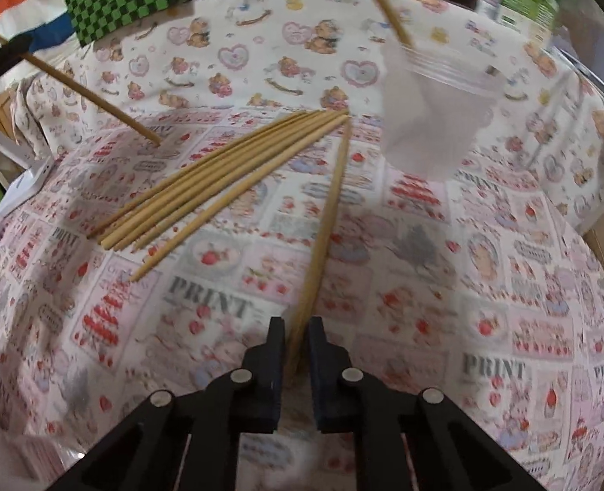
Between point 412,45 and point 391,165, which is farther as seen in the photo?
point 391,165

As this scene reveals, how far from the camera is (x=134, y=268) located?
149 millimetres

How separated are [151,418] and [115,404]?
8.9 cm

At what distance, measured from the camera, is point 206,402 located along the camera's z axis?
62mm

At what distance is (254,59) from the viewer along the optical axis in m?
0.218

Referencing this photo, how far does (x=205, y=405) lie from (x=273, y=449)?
0.060 metres

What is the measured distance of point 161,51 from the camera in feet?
0.684

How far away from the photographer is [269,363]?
0.087m

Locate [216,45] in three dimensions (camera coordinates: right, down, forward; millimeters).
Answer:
(-87, -211, 206)

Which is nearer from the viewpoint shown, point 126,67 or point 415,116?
point 415,116

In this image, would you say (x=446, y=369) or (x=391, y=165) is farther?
(x=391, y=165)

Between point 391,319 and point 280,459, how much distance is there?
0.298 ft

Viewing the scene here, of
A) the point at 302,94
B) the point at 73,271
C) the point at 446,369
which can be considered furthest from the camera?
the point at 302,94

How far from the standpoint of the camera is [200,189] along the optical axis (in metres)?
0.184

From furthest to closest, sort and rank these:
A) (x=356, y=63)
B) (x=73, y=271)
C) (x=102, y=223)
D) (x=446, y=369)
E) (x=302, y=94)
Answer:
(x=302, y=94), (x=356, y=63), (x=102, y=223), (x=73, y=271), (x=446, y=369)

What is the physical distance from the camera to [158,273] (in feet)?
0.485

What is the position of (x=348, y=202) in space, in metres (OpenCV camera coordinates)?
(0.032, -0.030, 0.178)

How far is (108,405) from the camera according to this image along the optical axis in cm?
9.8

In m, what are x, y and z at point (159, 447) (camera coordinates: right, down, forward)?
(-0.036, 0.051, 0.044)

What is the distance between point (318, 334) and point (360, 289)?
0.045 meters

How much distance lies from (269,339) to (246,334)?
0.031 meters

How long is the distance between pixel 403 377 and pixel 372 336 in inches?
1.08

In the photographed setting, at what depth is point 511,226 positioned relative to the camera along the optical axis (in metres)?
0.167
